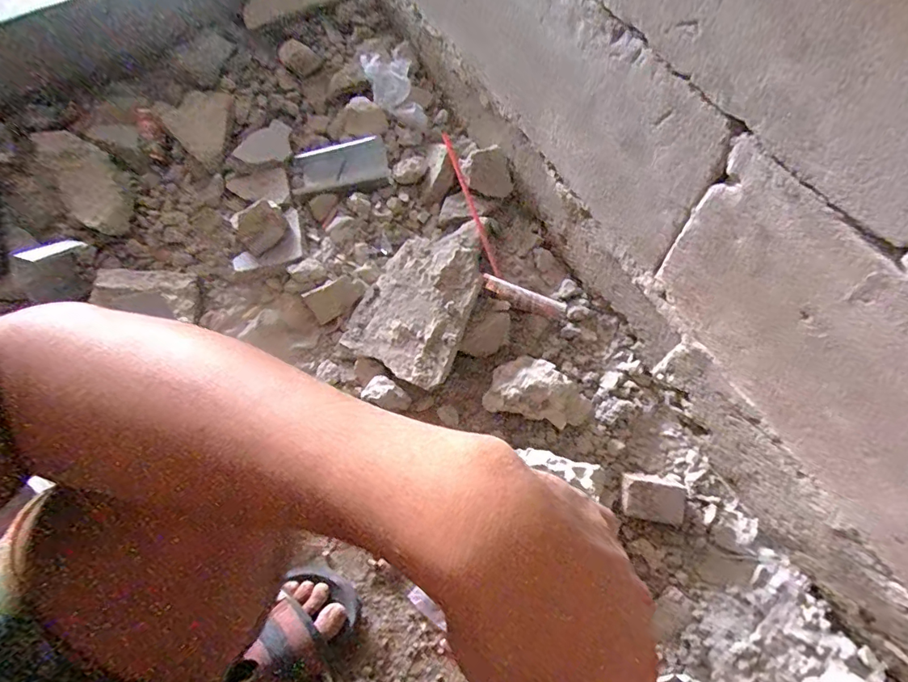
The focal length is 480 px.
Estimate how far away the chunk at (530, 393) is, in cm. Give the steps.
Opposite edges: (491, 379), (591, 405)
Actual size ≈ 12.9 cm
Apparent size = √((591 - 491)² + (405 - 379)²) = 103 px
Distance = focal length · actual size / apparent size = 480 · 12.9 / 103 = 60.1 cm
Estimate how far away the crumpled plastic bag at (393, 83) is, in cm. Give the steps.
Opposite edges: (398, 45), (422, 131)
Actual size ≈ 14.1 cm
Apparent size = √((422 - 398)² + (131 - 45)²) = 89 px
Distance = focal length · actual size / apparent size = 480 · 14.1 / 89 = 76.0 cm
